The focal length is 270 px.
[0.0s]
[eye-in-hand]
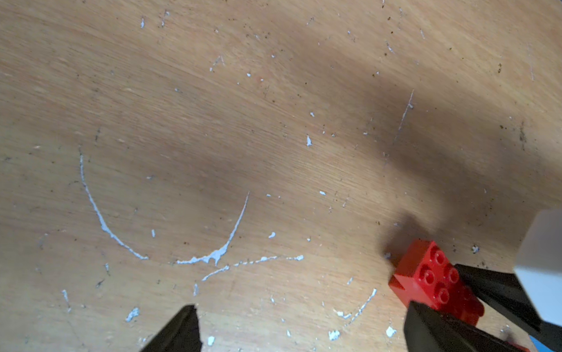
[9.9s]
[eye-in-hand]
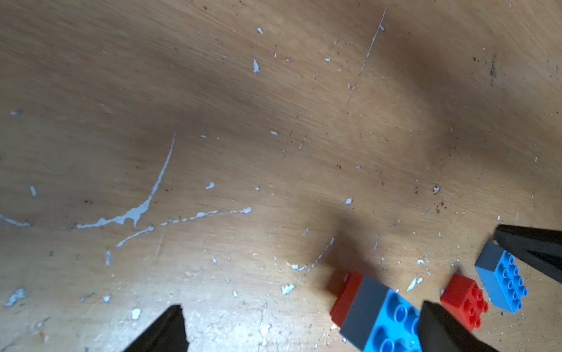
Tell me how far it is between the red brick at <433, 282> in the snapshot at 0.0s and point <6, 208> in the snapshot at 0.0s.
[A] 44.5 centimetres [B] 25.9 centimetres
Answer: [B] 25.9 centimetres
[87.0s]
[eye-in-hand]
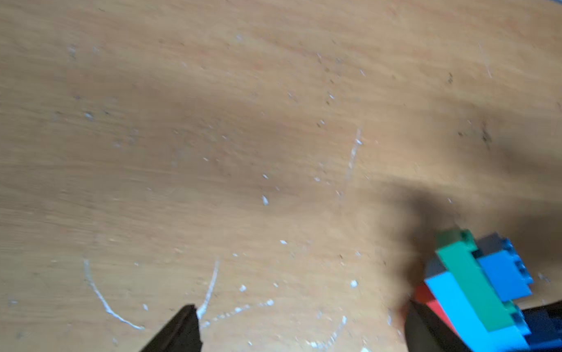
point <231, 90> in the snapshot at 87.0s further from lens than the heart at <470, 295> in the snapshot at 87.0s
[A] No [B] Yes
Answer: [B] Yes
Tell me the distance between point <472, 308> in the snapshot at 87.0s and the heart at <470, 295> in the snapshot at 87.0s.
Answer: 1.0 centimetres
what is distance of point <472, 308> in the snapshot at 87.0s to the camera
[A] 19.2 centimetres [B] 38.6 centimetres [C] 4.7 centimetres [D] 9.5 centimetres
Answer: [A] 19.2 centimetres
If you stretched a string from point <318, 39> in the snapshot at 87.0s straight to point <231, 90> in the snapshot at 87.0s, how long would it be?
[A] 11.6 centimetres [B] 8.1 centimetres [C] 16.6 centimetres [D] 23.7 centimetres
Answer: [A] 11.6 centimetres
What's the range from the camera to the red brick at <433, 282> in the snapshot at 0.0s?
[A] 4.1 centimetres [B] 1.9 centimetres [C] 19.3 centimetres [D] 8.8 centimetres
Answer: [C] 19.3 centimetres
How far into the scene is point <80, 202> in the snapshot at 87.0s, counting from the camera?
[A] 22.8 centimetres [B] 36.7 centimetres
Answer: [A] 22.8 centimetres
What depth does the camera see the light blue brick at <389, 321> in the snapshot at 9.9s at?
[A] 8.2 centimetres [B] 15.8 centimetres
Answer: [B] 15.8 centimetres
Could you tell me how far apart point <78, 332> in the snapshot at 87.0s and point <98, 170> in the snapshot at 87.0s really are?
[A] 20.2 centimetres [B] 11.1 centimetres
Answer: [B] 11.1 centimetres
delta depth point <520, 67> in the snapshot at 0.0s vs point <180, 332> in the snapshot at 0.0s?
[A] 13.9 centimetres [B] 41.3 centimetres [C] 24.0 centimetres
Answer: [C] 24.0 centimetres
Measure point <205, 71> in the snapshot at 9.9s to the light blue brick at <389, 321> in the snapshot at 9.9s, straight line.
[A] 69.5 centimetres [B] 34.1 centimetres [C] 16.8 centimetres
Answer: [C] 16.8 centimetres
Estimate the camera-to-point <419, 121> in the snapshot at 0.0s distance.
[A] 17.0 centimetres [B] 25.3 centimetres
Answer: [B] 25.3 centimetres
